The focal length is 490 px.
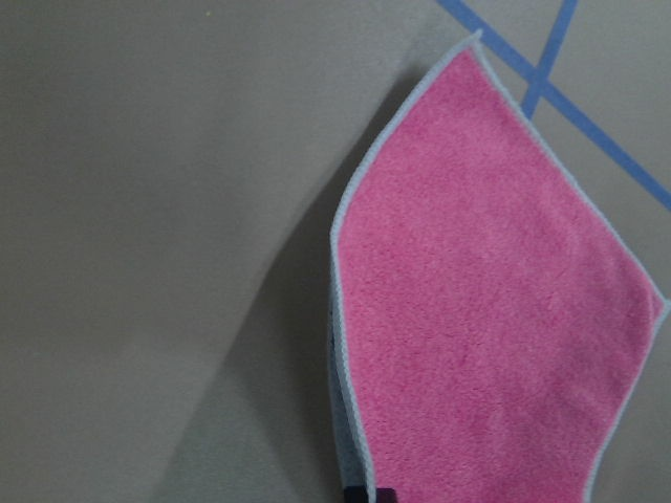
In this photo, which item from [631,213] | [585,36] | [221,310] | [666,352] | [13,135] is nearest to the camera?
[13,135]

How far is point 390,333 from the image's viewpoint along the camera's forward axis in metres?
0.237

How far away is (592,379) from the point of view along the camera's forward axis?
0.991ft

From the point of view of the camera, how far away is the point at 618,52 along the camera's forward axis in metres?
0.298

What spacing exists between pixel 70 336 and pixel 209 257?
6.0cm

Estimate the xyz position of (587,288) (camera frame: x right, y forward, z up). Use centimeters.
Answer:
(15.3, 29.4, -2.1)

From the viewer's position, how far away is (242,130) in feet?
0.677

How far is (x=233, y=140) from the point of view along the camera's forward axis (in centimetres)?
20.5

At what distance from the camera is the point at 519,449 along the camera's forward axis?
0.912 feet

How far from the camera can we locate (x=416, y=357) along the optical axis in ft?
0.799

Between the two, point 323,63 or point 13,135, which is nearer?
point 13,135

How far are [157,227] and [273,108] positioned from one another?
7.1 cm

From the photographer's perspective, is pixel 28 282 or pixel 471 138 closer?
pixel 28 282

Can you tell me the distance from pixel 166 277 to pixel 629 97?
0.966 ft

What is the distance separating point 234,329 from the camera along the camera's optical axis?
209 millimetres

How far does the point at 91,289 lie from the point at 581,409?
0.282 metres

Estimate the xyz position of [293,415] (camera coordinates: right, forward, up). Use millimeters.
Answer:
(-19, 222, -74)

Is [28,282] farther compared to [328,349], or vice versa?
[328,349]

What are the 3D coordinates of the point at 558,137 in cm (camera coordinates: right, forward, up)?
(12.8, 28.0, 6.7)

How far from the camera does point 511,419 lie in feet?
0.897

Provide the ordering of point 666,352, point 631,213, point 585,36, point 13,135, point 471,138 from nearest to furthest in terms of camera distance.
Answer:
1. point 13,135
2. point 471,138
3. point 585,36
4. point 631,213
5. point 666,352

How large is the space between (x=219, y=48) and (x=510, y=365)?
0.219 metres

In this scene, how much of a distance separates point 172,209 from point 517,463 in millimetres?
234
